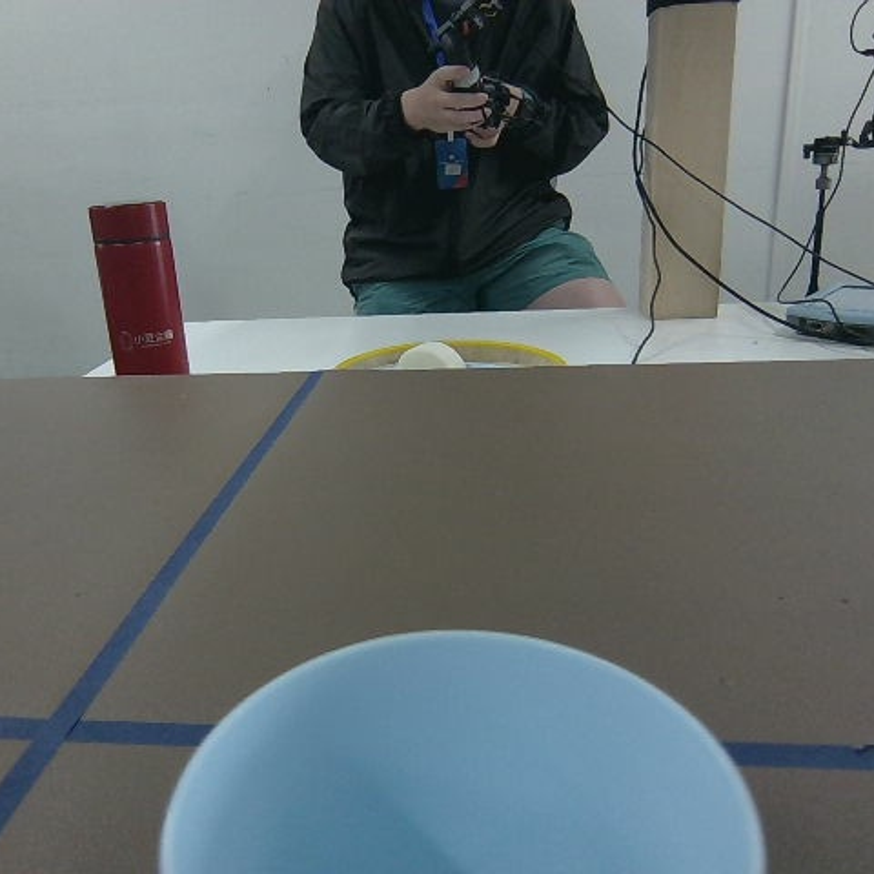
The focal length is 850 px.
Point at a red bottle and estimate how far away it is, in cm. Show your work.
Position in the image: (141, 288)
Edges: (102, 296), (176, 284)
Size in pixels = sqrt((176 - 102)^2 + (296 - 284)^2) = 75 px
Actual size ≈ 6.2 cm
Distance = focal length * actual size / size in pixels = 850 * 6.2 / 75 = 70.3 cm
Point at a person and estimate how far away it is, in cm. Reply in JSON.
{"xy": [450, 146], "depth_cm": 146.3}
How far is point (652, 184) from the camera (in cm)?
111.2
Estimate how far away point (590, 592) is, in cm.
32.2
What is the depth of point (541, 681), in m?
0.142
